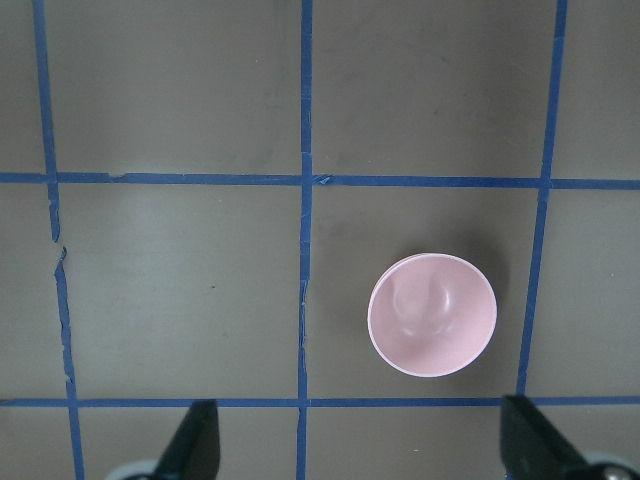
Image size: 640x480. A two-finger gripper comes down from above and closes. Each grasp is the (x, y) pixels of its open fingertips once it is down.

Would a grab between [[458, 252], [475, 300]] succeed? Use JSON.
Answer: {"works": false, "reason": "too_narrow"}

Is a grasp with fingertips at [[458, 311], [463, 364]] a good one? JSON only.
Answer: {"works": false, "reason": "slips"}

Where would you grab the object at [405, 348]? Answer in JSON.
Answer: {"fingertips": [[425, 329], [472, 367]]}

